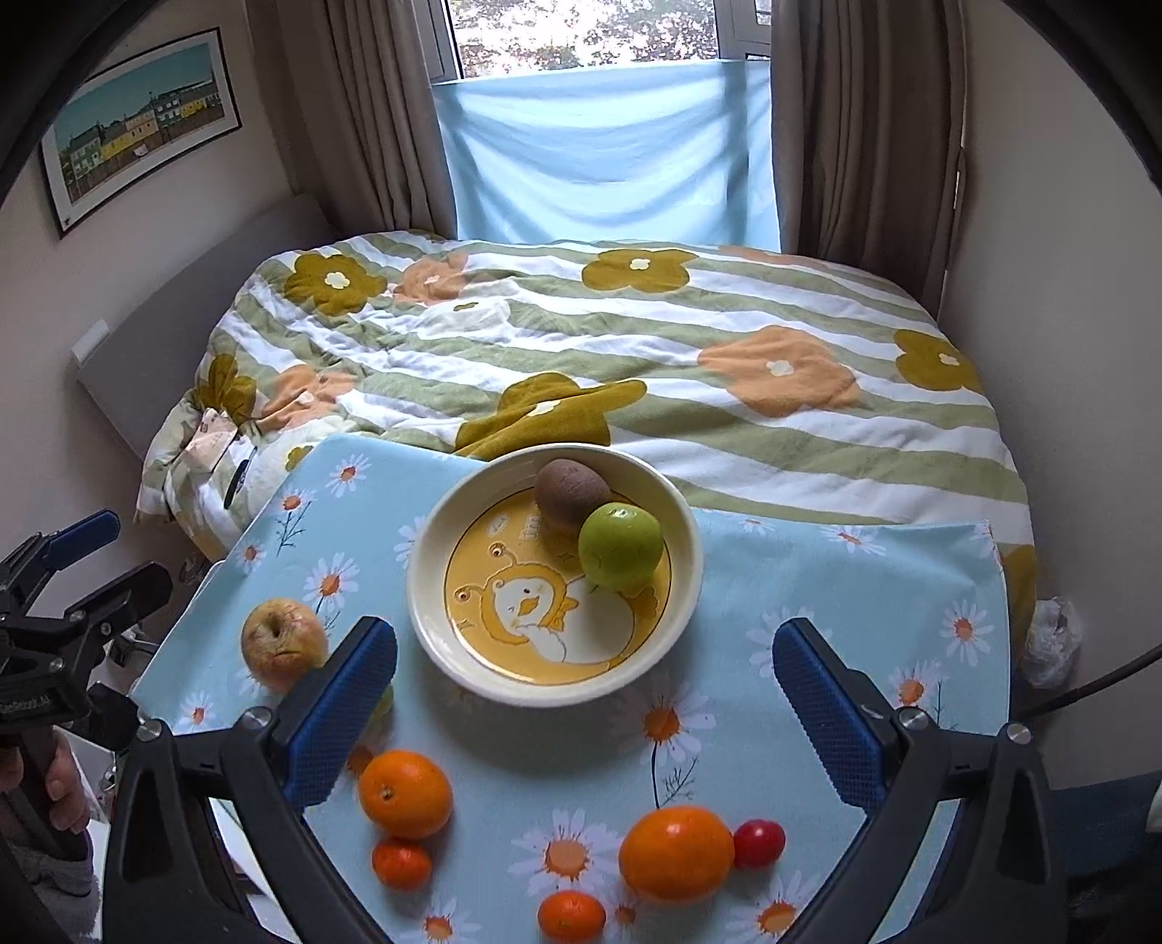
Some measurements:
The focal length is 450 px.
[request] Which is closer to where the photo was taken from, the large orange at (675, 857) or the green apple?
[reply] That would be the large orange.
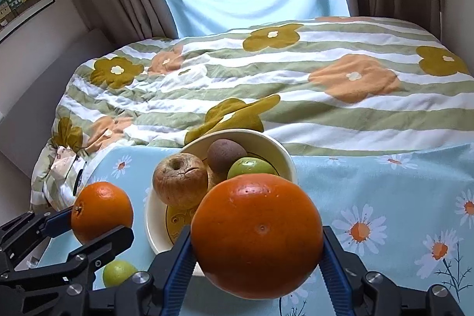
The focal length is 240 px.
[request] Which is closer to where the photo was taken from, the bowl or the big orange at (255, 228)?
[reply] That would be the big orange.
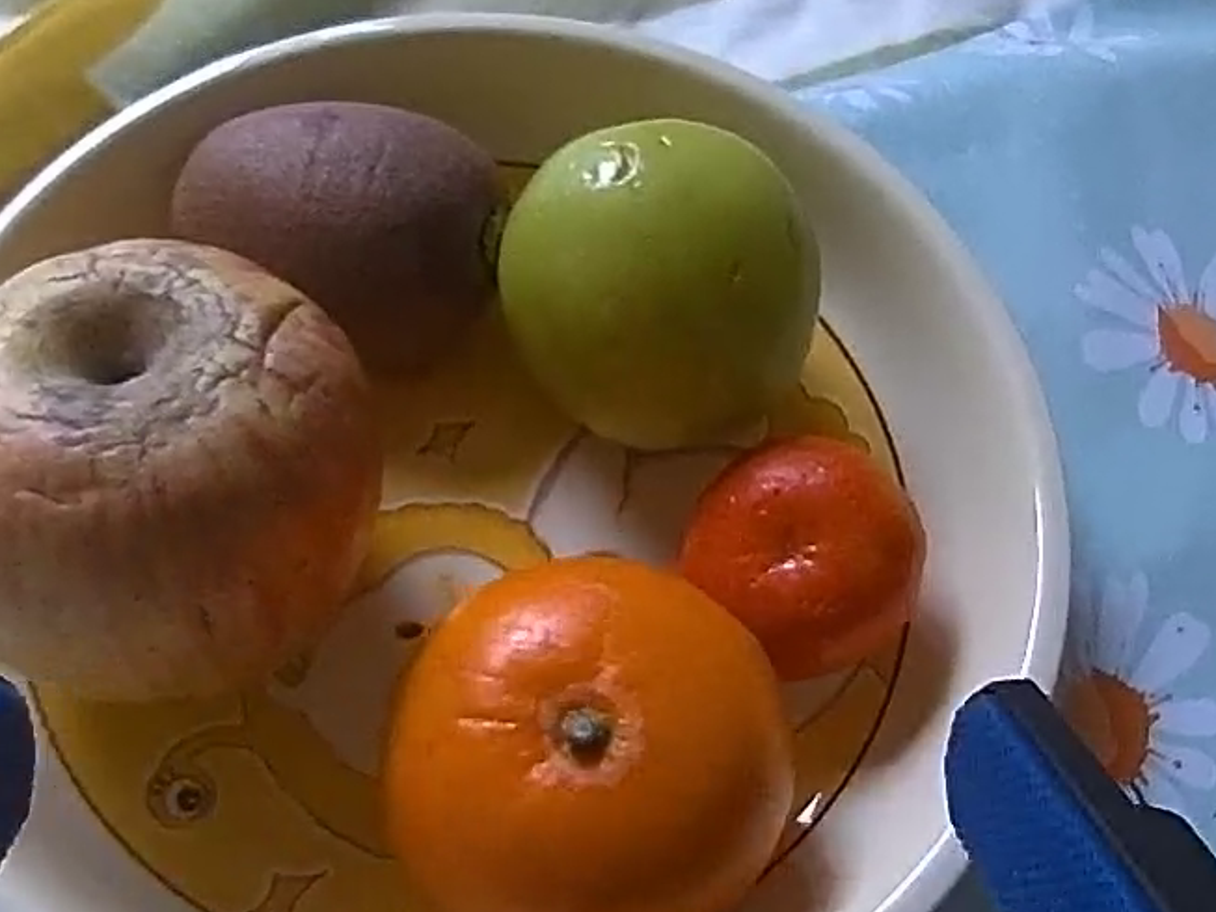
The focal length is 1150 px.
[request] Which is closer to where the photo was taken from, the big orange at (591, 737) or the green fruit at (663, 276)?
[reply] That would be the big orange.
